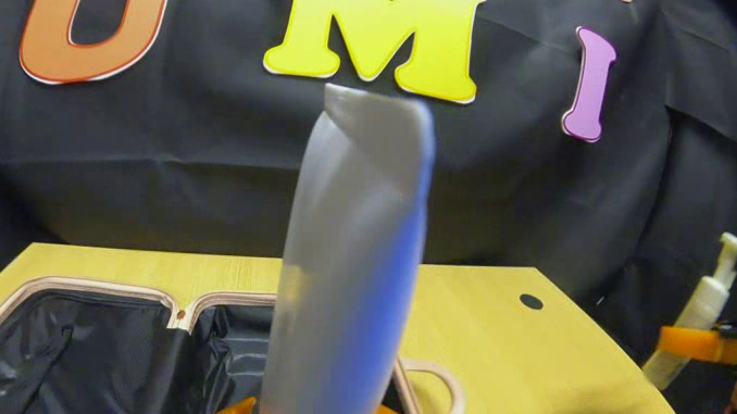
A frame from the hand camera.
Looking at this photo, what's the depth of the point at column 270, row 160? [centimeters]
49.5

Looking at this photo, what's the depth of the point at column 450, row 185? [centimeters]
59.2

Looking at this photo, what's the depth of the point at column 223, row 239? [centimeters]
52.7

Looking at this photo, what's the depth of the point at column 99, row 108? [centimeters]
38.7

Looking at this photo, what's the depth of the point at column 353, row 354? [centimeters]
7.4

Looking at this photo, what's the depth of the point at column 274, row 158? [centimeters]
49.6

